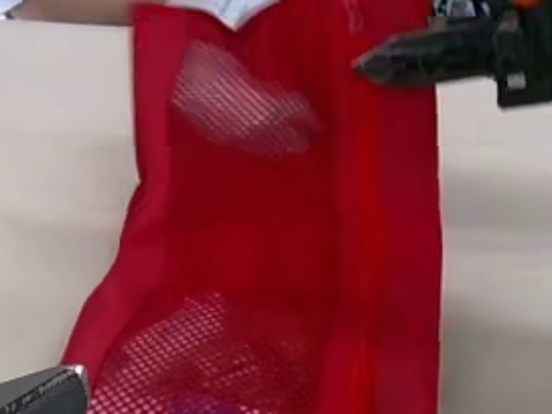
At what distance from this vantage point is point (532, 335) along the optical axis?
38.8cm

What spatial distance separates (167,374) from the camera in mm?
332

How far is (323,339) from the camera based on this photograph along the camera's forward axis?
1.161ft

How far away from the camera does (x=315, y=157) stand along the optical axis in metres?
0.42

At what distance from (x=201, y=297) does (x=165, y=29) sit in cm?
16.3

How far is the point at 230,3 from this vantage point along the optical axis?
1.18 metres

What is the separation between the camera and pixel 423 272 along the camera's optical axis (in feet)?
1.26

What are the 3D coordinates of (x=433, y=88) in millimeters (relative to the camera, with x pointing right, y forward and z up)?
(79, 409, 58)

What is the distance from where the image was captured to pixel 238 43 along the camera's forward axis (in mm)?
454

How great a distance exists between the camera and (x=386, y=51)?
1.294 ft

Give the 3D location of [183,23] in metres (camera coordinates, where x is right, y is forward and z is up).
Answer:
(-0.051, 0.459, 0.100)

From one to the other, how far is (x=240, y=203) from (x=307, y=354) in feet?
0.35

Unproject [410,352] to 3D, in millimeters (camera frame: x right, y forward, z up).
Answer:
(61, 351, -66)

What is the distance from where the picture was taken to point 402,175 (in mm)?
401
